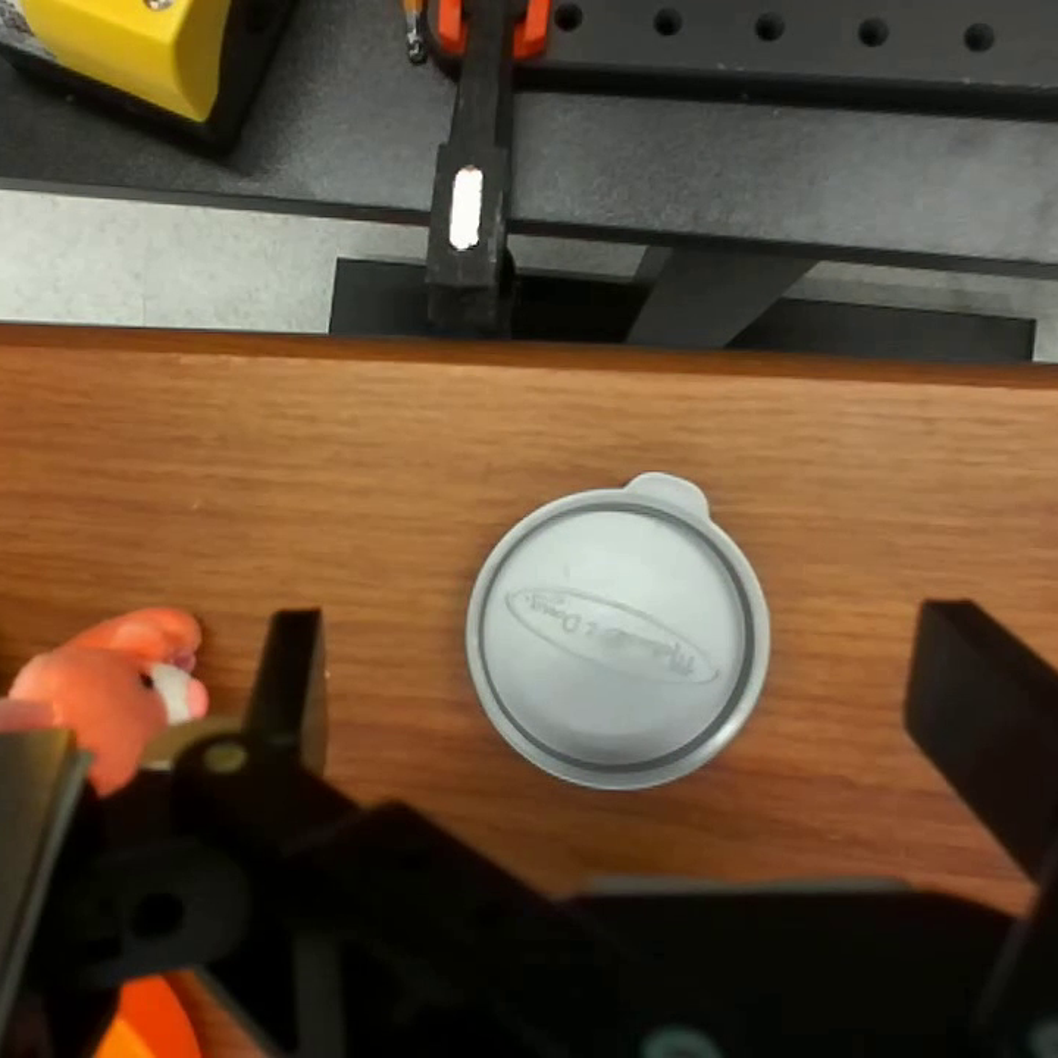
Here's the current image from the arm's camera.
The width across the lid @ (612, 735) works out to 7cm.
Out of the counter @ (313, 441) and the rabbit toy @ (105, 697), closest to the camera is the rabbit toy.
